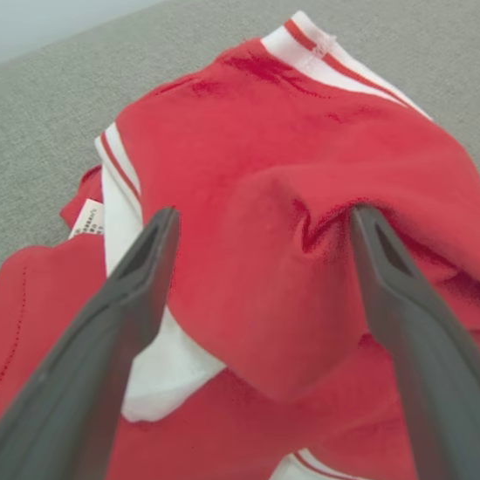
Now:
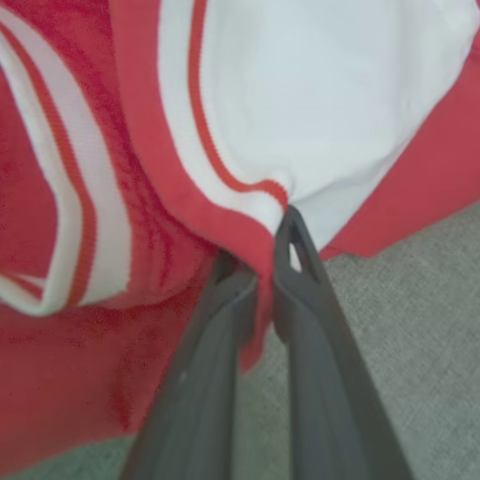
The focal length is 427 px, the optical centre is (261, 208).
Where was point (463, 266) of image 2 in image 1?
out of view
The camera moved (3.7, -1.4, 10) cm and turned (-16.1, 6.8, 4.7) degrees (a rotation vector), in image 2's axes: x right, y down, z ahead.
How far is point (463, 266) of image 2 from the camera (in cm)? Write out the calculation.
In image 1: out of view, so can't triangulate
Depth by eye ≈ 14.5 cm
